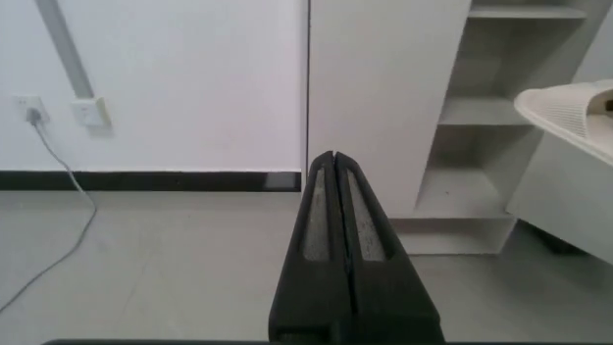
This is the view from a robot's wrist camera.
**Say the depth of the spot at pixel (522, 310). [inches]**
24.5 inches

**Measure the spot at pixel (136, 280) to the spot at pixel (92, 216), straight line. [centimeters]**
24.2 centimeters

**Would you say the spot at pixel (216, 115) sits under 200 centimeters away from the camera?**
Yep

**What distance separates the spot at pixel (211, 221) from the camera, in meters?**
0.766 meters

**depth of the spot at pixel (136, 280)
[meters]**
0.638 meters

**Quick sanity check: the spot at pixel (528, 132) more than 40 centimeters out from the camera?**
Yep

